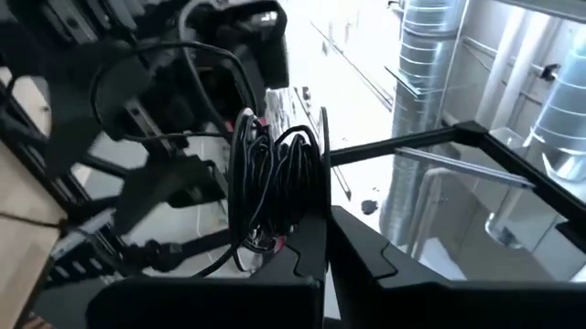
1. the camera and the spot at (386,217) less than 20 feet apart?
yes
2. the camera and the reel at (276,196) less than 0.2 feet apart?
no
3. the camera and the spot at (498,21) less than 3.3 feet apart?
no
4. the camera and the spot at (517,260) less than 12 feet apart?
yes
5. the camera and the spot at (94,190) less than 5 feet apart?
yes
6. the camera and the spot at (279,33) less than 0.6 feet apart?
no
